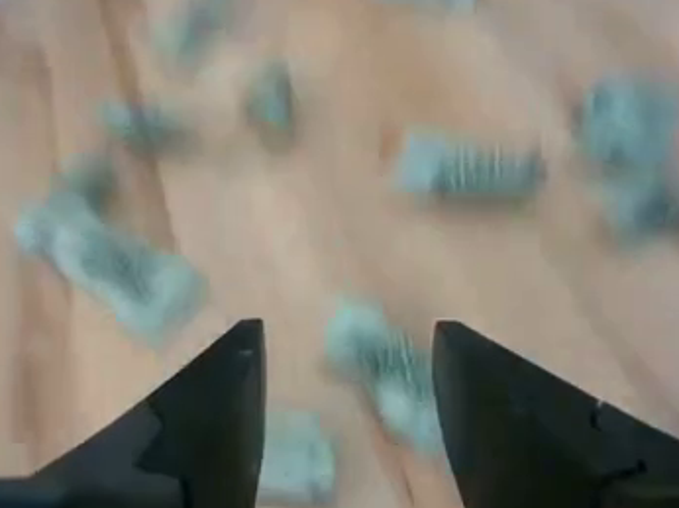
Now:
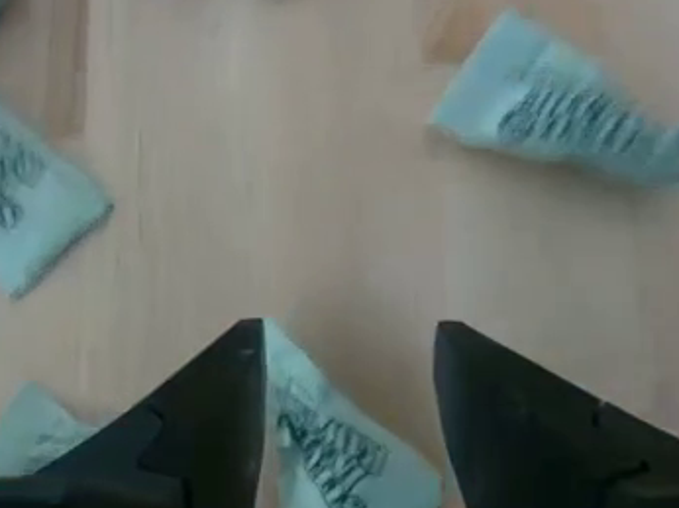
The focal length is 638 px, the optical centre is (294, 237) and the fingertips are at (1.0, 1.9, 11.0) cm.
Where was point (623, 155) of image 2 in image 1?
[501, 180]
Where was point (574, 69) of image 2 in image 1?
[457, 144]
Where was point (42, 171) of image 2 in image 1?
[165, 263]
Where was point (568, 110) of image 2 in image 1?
[463, 164]
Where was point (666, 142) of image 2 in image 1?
[518, 167]
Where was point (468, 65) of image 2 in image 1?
[402, 155]
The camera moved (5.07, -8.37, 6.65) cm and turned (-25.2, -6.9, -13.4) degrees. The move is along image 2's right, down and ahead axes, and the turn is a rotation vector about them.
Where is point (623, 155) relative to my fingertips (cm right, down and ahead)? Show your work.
Same point in image 1: (501, 180)
Lens distortion: small
Corrected for the turn = (501, 180) rotated by (25.2, 6.9, 13.4) degrees = (672, -71)
Parallax in y = -71 - 155 = -226 px
Pixels from centre = -71 - 237 = -308 px
Depth = (focal length * move down - pixels from centre * move ahead) / parallax = (638 * (-8.37) - (-308) * 6.65) / (-226) = (-5340.06 - (-2048.2)) / (-226) = -3291.86 / (-226) = 14.6 cm
Right of the camera = (x - centre x) * depth / focal length = (623 - 294) * 14.6 / 638 = 7.5 cm
Down from the camera = (y - centre y) * depth / focal length = (155 - 237) * 14.6 / 638 = -1.9 cm
From the fingertips = (right, down, depth) - fingertips = (7.5, -1.9, 14.6) - (1.0, 1.9, 11.0) = (6.5, -3.8, 3.6) cm
Between the fingers? no
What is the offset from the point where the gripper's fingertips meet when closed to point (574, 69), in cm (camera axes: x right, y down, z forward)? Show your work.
Same point in image 1: (457, 144)
Lens distortion: small
Corrected for the turn = (457, 144) rotated by (25.2, 6.9, 13.4) degrees = (638, -130)
Parallax in y = -130 - 69 = -199 px
Pixels from centre = -130 - 237 = -367 px
Depth = (focal length * move down - pixels from centre * move ahead) / parallax = (638 * (-8.37) - (-367) * 6.65) / (-199) = (-5340.06 - (-2440.55)) / (-199) = -2899.51 / (-199) = 14.6 cm
Right of the camera = (x - centre x) * depth / focal length = (574 - 294) * 14.6 / 638 = 6.4 cm
Down from the camera = (y - centre y) * depth / focal length = (69 - 237) * 14.6 / 638 = -3.8 cm
From the fingertips = (right, down, depth) - fingertips = (6.4, -3.8, 14.6) - (1.0, 1.9, 11.0) = (5.4, -5.7, 3.6) cm
Between the fingers? no
